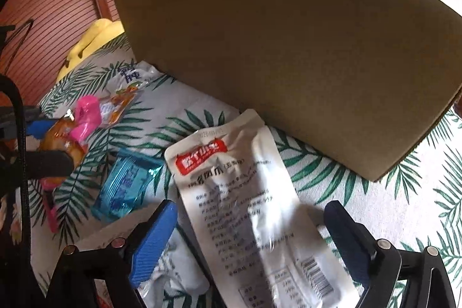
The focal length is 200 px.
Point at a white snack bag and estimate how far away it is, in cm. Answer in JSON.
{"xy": [287, 291], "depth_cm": 8.1}
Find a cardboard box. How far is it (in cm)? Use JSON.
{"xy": [346, 57], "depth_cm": 7.2}
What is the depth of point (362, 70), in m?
0.072
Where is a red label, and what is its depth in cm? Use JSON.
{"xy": [186, 162], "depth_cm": 12.6}
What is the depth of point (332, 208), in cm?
9.7
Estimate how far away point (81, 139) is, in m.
0.086
